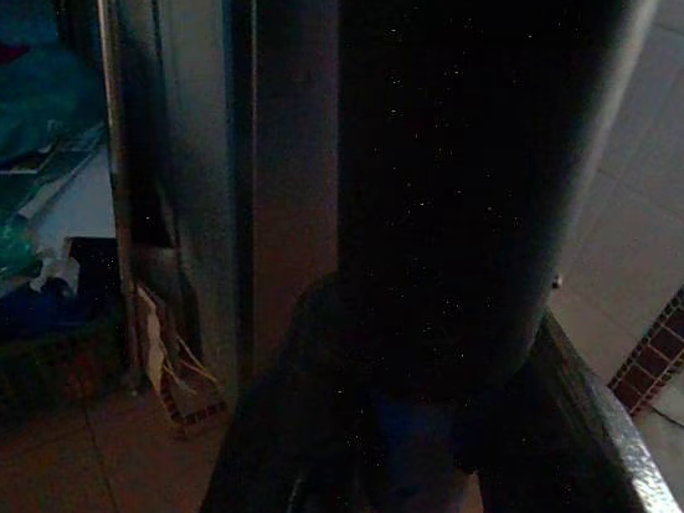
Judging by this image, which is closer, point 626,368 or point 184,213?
point 184,213

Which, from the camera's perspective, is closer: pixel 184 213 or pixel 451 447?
pixel 451 447

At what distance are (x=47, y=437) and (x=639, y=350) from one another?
1.039 m

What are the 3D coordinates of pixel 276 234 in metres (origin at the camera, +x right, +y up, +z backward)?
(-0.074, 0.025, -0.580)

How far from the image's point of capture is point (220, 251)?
2.172 ft

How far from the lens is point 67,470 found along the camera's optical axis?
0.853m

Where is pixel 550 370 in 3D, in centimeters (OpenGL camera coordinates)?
(2.7, -1.5, -6.3)

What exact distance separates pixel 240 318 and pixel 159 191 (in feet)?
0.967

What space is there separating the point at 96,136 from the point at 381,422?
0.794 meters

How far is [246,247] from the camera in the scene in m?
0.594

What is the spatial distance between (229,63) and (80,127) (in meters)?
0.385

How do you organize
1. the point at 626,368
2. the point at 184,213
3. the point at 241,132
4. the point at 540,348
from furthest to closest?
the point at 626,368
the point at 184,213
the point at 241,132
the point at 540,348

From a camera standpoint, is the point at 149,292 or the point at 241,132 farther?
the point at 149,292

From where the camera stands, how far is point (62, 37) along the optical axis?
87.1cm

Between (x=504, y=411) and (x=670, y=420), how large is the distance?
127.2 centimetres

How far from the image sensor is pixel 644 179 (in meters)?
0.783

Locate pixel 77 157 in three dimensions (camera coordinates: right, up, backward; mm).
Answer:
(-358, 134, -703)

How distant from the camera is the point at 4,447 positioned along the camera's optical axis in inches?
34.36

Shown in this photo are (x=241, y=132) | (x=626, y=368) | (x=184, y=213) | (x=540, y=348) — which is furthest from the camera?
(x=626, y=368)

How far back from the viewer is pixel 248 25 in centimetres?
42.8

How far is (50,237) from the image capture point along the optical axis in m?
0.601

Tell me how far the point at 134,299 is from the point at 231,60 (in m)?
0.501

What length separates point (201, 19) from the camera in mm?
497
